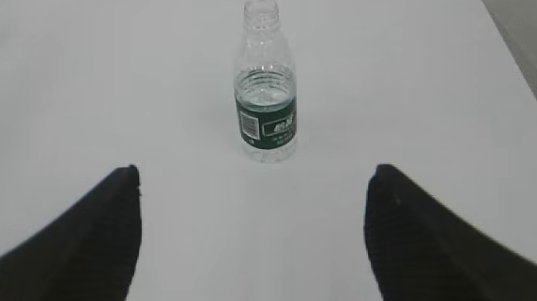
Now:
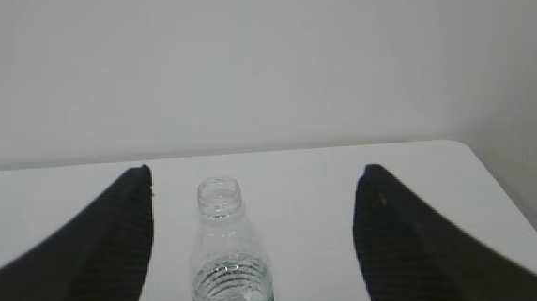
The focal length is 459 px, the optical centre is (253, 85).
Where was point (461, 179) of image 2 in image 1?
[466, 28]
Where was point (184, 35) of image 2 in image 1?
out of view
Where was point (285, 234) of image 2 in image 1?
[305, 60]
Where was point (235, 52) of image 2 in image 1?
out of view
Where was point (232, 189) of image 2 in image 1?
[271, 9]
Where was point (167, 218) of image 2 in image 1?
[206, 40]
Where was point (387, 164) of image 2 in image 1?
[402, 11]
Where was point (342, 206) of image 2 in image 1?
[356, 42]
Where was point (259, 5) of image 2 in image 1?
out of view
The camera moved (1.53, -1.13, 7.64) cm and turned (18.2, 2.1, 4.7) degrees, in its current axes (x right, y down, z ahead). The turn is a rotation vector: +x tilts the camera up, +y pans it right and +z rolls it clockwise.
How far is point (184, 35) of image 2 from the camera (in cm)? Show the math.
In image 1: out of view, so can't triangulate
Estimated depth ≈ 58.3 cm
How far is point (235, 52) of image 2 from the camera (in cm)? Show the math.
In image 1: out of view, so can't triangulate
Estimated depth ≈ 59.6 cm
